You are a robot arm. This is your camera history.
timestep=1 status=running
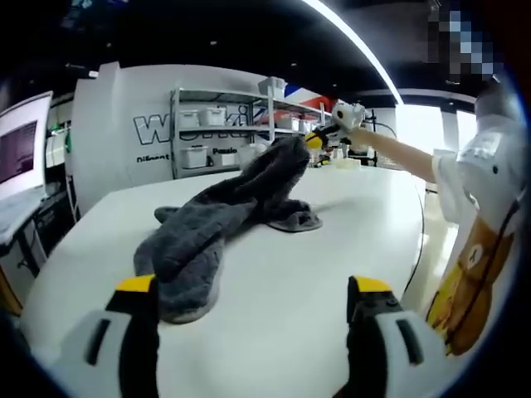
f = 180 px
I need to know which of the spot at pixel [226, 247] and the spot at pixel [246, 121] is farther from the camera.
spot at pixel [246, 121]
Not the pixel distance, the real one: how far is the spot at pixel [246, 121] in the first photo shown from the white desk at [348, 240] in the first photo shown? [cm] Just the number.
330.4
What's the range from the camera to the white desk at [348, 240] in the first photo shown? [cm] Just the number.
30.2
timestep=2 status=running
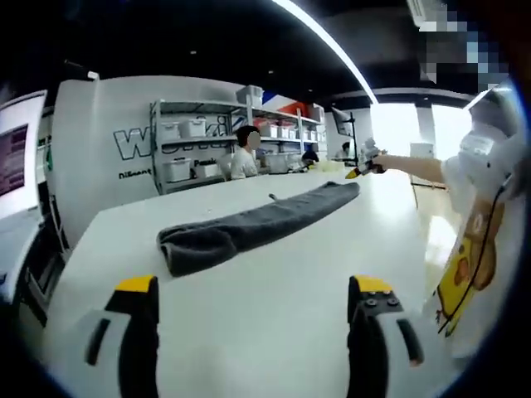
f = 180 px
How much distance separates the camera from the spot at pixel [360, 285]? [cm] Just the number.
8.5
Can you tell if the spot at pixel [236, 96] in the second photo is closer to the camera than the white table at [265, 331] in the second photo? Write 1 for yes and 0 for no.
0
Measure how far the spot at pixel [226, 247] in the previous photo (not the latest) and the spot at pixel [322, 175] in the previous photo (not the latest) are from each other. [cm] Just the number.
96.4
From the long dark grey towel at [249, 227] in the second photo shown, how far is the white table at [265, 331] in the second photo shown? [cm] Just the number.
21.9
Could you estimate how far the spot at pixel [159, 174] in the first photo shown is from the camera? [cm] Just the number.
220.6
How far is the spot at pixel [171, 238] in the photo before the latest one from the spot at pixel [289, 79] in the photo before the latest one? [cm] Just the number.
454.6
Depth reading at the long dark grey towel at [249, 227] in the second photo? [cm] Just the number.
34.2
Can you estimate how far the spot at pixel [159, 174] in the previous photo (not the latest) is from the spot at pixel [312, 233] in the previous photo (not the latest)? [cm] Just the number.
249.9
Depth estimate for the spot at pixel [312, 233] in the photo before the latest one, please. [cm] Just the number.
34.2
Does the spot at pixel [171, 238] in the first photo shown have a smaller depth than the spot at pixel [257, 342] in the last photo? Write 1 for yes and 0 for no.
0
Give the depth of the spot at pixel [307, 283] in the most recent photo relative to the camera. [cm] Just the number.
21.1
